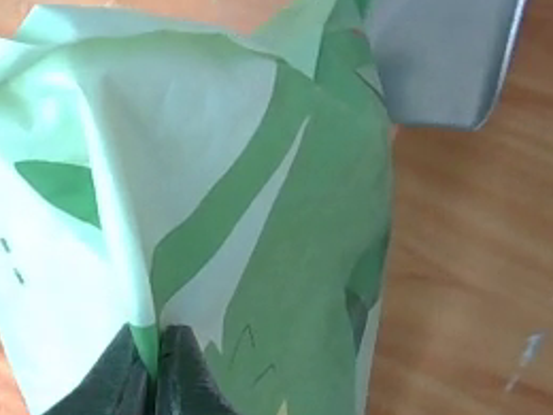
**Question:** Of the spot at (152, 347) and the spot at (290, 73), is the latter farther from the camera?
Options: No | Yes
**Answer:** Yes

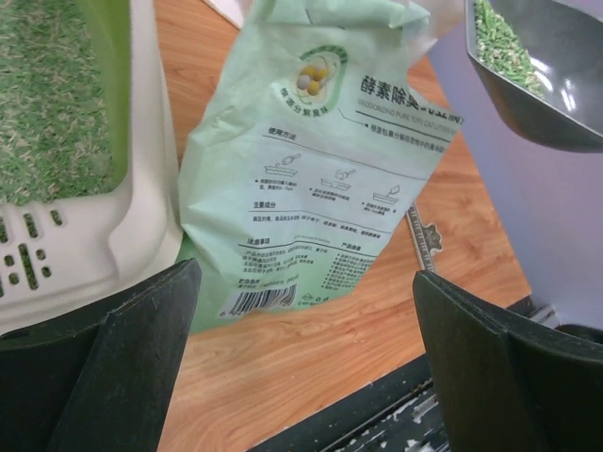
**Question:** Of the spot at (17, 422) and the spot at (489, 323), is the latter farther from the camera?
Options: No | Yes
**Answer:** Yes

